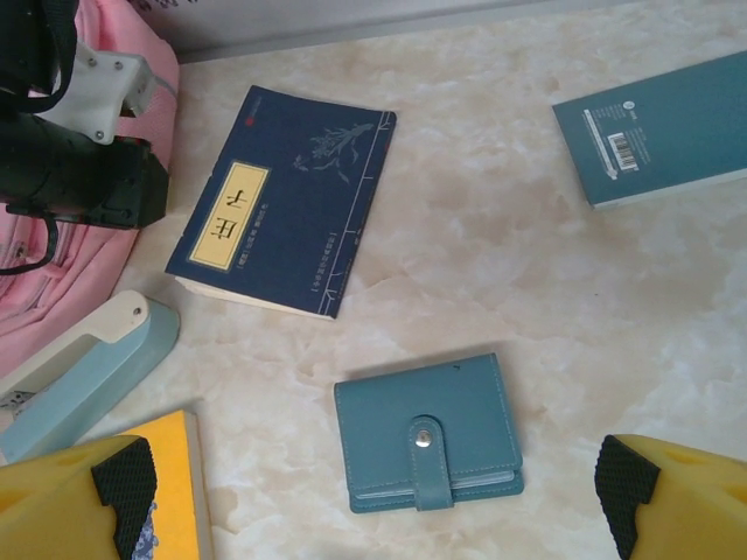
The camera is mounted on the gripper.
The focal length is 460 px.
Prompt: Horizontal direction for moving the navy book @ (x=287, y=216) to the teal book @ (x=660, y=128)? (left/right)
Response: right

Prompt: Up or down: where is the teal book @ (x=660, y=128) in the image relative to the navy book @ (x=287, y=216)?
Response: up

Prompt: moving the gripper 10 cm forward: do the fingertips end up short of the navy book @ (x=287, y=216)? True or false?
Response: True

